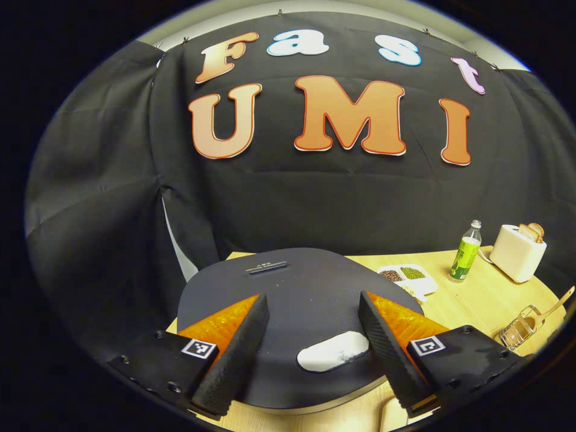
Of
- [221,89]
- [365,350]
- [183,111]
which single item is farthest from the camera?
[183,111]

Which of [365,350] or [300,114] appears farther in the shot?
[300,114]

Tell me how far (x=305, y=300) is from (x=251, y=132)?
0.601m

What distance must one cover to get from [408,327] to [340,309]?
7.4 centimetres

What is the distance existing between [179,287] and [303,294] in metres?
0.948

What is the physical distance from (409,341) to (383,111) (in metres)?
0.650

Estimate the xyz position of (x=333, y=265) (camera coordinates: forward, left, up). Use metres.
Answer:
(0.229, -0.056, -0.071)

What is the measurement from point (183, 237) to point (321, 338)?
931 millimetres

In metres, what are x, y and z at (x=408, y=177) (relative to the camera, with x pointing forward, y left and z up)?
(0.533, -0.394, 0.147)

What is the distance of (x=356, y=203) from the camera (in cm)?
60.3

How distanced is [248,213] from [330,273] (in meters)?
0.543

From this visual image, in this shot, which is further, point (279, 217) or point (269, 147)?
point (279, 217)

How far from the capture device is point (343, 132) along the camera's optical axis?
521 mm

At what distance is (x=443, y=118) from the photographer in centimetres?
42.0

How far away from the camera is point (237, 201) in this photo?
69.9 centimetres

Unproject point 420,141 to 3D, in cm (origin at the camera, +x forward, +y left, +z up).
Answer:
(47.6, -43.0, 28.7)

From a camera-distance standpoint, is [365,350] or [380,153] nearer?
[365,350]

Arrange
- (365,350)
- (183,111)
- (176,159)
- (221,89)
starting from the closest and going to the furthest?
(365,350) → (221,89) → (183,111) → (176,159)

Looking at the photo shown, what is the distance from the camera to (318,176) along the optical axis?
59.4 cm

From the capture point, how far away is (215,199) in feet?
2.410

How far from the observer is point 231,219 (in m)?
0.748

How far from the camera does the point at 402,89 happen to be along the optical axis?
41.6cm

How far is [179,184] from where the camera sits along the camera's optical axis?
0.769 meters
